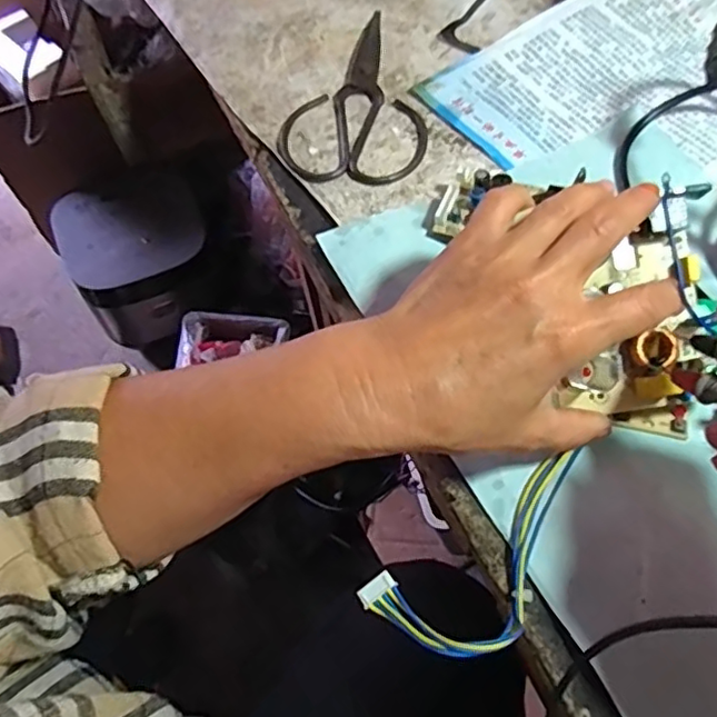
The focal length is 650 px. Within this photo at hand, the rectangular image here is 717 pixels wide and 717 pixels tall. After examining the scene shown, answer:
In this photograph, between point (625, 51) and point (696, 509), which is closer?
point (696, 509)

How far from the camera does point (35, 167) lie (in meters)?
1.217

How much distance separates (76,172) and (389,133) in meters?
0.965

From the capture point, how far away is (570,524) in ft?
0.992

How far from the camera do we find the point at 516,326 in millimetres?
257

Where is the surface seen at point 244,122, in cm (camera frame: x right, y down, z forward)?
(-8.3, -17.5, 48.6)

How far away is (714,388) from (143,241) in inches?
44.14

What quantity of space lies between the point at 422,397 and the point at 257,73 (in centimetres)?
36.6

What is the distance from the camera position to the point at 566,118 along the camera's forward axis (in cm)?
45.4

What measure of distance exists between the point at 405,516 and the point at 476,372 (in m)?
0.730

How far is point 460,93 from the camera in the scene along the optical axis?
0.473 meters

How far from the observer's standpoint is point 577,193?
288 millimetres

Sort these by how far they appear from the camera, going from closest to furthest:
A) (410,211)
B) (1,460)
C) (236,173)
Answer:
(1,460) → (410,211) → (236,173)

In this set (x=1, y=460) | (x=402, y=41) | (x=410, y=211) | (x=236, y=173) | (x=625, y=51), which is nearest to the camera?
(x=1, y=460)

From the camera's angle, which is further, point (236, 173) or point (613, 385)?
point (236, 173)

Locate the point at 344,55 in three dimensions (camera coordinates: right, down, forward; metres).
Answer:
(-0.011, -0.246, 0.519)

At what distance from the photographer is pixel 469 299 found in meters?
0.265

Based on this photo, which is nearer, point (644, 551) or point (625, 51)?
point (644, 551)

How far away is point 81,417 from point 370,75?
1.130 ft

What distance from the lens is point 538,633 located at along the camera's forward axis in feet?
0.937

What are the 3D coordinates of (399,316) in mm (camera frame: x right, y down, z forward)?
(18, -18, 278)

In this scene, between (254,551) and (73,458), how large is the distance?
874 millimetres

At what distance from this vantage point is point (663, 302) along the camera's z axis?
0.897 ft
